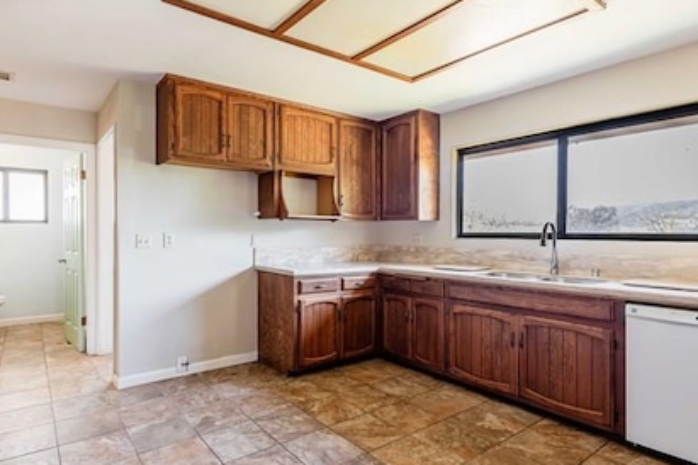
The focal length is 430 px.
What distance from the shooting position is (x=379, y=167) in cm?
450

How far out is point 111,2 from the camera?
6.61ft

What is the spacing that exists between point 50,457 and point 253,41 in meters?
2.57

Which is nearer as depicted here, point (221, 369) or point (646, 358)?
point (646, 358)

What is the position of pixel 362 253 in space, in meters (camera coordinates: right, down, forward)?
(0.11, 0.23, 4.78)

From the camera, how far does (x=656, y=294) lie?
2.46 metres

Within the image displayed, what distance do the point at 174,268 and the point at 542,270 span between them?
9.59 ft

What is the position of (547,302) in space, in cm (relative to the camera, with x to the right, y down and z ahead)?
(122, 44, 288)

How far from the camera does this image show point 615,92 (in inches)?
125

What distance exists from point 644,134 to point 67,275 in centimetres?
533

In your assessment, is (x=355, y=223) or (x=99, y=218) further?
(x=355, y=223)

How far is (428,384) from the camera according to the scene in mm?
3434

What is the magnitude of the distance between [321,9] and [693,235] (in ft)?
8.66

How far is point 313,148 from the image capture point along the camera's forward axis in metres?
3.96

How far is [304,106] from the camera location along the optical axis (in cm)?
387

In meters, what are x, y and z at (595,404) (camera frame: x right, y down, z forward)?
(1.40, 1.00, 2.69)

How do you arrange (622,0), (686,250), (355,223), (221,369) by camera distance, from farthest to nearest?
(355,223) > (221,369) > (686,250) > (622,0)

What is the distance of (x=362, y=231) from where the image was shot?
189 inches

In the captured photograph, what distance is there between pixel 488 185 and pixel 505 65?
123 cm

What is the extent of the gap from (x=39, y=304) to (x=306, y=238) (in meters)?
3.66

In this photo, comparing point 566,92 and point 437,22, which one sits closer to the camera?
point 437,22

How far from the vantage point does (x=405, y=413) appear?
9.43ft

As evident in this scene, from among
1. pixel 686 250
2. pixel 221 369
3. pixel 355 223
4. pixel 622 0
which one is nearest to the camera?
pixel 622 0
